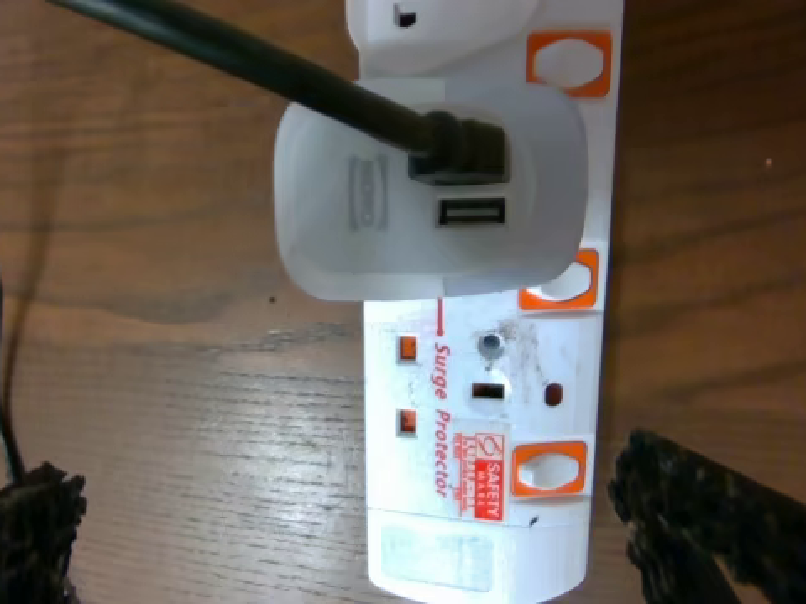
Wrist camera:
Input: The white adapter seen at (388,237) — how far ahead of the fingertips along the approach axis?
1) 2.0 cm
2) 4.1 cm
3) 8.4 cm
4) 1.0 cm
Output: 2
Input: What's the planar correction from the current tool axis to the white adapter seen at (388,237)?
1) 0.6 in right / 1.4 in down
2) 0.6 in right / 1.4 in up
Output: 2
